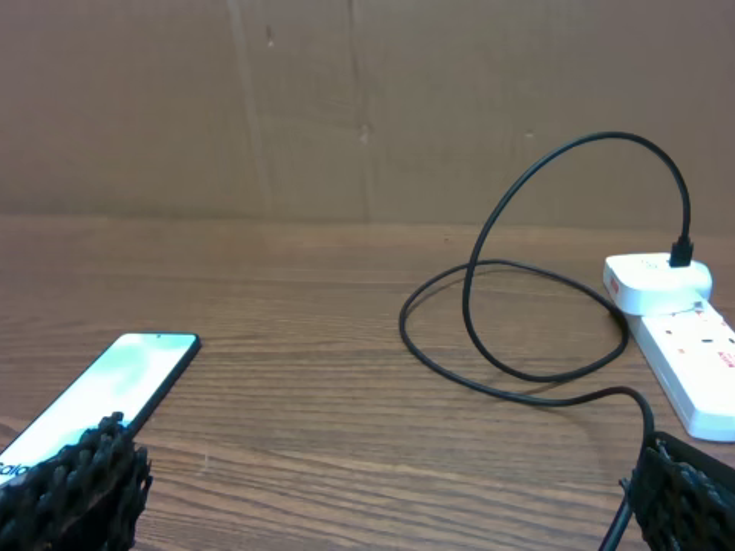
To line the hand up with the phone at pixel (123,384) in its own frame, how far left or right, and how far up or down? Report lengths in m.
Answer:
Left: 0.207 m; down: 0.159 m.
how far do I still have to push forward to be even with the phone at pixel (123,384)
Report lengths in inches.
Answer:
Around 9.0 in.
